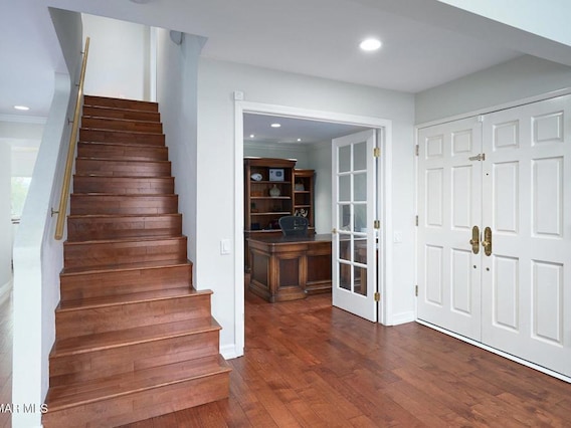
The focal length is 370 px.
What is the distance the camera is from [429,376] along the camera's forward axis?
275 cm

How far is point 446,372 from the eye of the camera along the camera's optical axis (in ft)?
9.22

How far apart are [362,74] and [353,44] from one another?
2.26 ft

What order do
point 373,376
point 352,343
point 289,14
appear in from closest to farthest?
point 289,14 → point 373,376 → point 352,343

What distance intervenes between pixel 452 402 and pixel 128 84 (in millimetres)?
6389

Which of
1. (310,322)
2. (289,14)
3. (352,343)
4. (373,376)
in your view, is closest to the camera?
(289,14)

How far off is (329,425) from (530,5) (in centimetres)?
262

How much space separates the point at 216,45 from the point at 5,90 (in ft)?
9.29

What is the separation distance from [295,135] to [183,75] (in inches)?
153

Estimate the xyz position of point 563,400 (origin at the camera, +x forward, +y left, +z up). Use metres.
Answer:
(2.38, -1.83, -1.23)

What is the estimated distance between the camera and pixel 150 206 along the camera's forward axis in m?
3.73

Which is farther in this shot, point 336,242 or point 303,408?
point 336,242

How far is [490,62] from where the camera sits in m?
3.05

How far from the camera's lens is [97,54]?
19.5 ft

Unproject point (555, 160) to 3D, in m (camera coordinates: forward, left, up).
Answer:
(2.70, -2.01, 0.40)

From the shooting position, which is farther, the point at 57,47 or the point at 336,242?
the point at 336,242

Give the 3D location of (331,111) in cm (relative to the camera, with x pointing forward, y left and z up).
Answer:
(355, -44, 99)

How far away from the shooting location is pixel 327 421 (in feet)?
7.17

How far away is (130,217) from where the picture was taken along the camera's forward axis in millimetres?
3463

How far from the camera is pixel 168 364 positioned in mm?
2555

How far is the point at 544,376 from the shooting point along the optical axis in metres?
2.72

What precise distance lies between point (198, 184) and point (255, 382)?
1566 mm

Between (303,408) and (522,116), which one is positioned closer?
(303,408)
